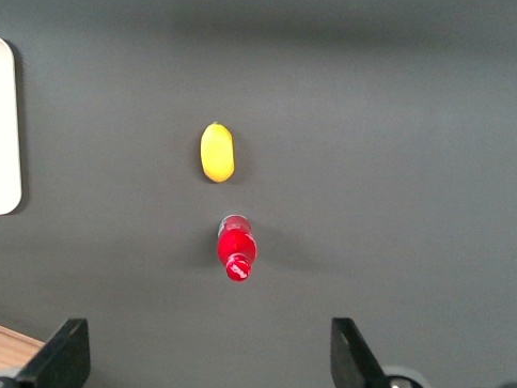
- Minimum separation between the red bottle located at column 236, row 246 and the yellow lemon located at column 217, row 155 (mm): 52
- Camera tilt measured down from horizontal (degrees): 81
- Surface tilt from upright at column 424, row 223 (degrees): 90
